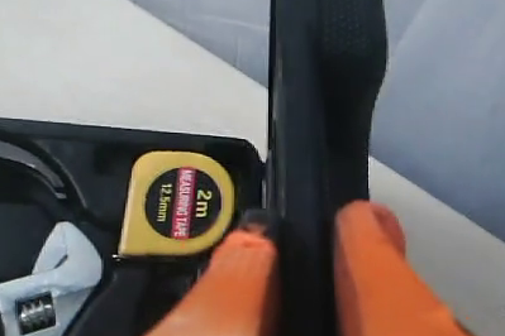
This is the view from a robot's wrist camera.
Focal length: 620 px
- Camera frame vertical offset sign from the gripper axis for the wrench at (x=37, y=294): Down.
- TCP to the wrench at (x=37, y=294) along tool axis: 14 centimetres.
